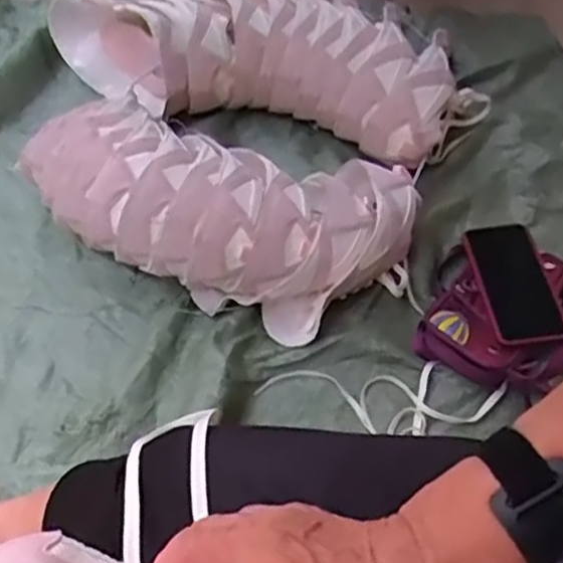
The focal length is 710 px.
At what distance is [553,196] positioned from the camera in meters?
0.95

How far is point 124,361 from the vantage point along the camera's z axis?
2.648ft

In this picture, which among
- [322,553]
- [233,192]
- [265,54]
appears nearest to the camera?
[322,553]

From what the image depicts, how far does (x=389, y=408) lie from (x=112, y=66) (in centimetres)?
59.6

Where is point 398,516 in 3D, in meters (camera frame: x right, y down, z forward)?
(0.053, 0.106, 0.319)

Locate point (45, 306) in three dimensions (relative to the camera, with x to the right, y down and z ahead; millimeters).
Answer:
(-283, 30, 851)

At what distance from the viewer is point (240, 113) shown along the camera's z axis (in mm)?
995

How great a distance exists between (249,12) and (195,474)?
2.245ft

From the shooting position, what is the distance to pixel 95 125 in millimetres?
803

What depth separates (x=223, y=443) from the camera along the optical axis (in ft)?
1.41

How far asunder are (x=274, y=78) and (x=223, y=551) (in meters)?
0.73

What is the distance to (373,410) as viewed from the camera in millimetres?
803

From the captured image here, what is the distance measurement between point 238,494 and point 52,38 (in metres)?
0.81

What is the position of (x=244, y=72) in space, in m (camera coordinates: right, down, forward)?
(-0.047, -0.267, 0.924)

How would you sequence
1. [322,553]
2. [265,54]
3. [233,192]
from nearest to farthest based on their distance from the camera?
[322,553], [233,192], [265,54]

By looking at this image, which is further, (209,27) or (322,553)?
(209,27)

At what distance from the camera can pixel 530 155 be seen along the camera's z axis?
965 millimetres

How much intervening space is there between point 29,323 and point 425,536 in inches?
25.61

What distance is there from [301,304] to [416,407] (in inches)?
7.16

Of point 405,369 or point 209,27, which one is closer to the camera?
point 405,369

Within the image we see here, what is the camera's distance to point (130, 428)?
767mm

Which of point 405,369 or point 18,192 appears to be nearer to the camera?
point 405,369

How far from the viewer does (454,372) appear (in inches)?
31.49
